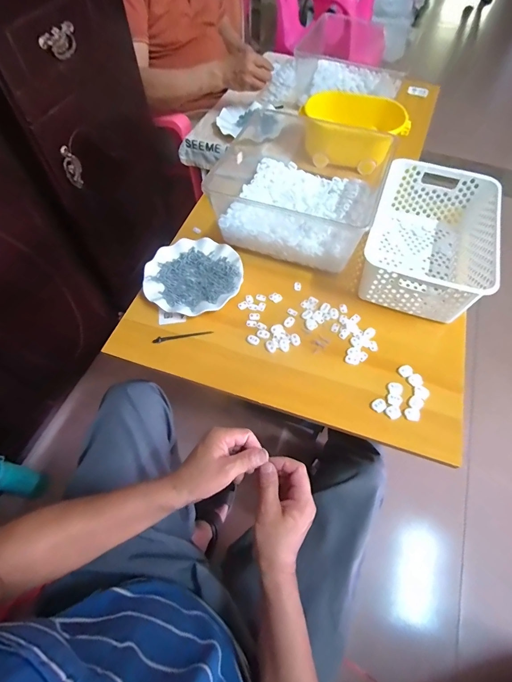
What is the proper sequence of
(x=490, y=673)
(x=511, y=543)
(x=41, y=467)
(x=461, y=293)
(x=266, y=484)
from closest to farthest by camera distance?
(x=266, y=484) → (x=461, y=293) → (x=490, y=673) → (x=511, y=543) → (x=41, y=467)

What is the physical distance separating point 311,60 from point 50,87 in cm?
78.1

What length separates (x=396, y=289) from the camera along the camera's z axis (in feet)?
1.899

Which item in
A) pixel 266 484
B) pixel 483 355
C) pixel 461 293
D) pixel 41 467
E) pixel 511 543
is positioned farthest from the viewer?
pixel 483 355

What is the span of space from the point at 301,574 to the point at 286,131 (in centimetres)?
95.7

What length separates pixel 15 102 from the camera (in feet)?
1.954

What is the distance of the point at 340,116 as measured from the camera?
81.9 centimetres

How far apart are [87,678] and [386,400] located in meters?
0.470

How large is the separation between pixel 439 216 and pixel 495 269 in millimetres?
259

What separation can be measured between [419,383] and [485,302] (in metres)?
0.872

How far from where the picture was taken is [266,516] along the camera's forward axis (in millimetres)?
405

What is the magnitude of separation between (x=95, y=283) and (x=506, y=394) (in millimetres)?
1336

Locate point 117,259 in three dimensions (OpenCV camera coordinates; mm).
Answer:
(-468, -277, 1147)

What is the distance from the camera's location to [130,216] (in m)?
1.076

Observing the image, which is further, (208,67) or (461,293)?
(208,67)

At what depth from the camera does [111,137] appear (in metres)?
0.856

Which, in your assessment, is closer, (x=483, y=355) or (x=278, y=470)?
(x=278, y=470)

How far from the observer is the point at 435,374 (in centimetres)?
56.2

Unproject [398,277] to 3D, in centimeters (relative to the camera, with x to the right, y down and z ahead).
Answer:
(23.1, -10.3, 55.2)

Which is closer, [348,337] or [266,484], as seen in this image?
[266,484]

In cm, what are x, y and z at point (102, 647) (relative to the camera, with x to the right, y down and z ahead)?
(-14.4, 28.7, 31.7)

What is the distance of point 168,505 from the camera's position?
16.15 inches

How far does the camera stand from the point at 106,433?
1.877 feet
